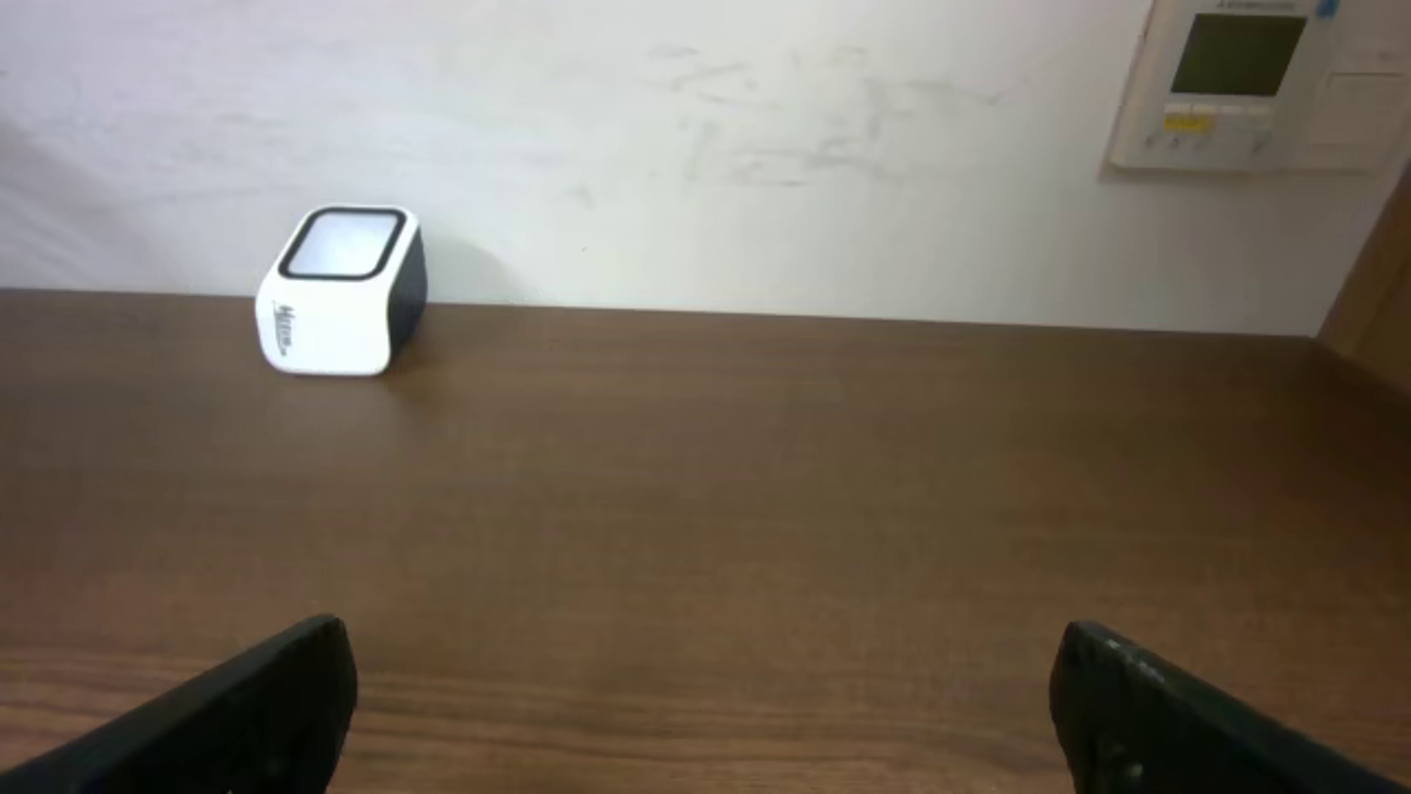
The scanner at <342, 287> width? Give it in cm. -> ~11.8 centimetres
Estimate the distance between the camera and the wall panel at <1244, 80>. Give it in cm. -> ~54.4 centimetres
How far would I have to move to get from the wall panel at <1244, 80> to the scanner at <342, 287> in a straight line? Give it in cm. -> ~68.6 centimetres
